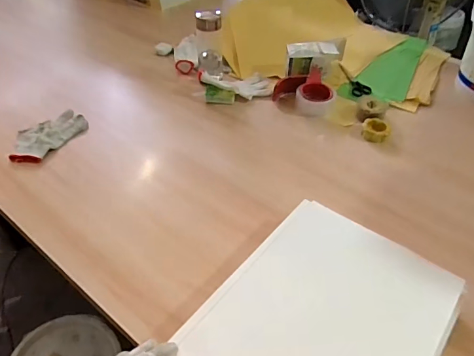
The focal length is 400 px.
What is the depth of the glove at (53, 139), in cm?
92.9
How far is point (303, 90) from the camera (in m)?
1.002
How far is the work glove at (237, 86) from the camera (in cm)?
106.5
